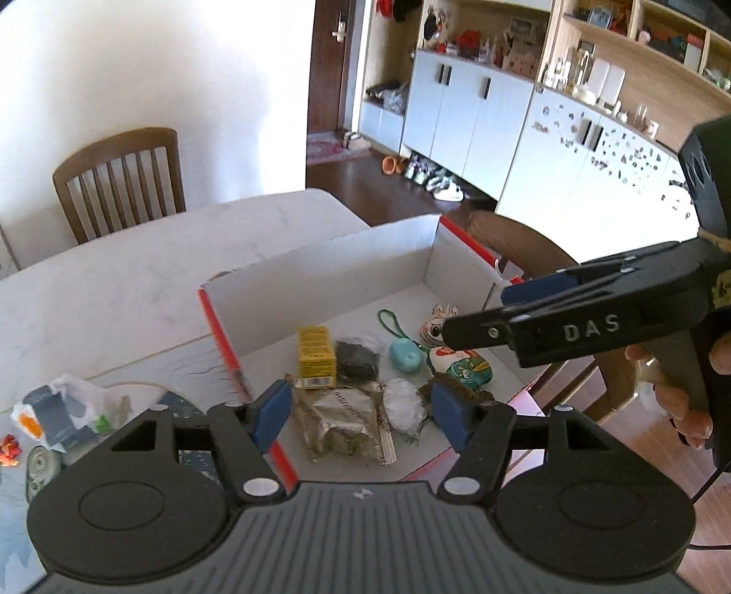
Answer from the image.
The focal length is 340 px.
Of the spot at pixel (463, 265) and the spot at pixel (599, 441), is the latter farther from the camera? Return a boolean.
false
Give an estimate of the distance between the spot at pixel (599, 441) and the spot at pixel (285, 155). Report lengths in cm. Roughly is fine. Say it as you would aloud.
one hundred forty-one centimetres
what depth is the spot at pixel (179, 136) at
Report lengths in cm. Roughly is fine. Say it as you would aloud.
ninety-seven centimetres
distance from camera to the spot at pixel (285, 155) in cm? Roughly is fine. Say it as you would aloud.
one hundred twenty-seven centimetres
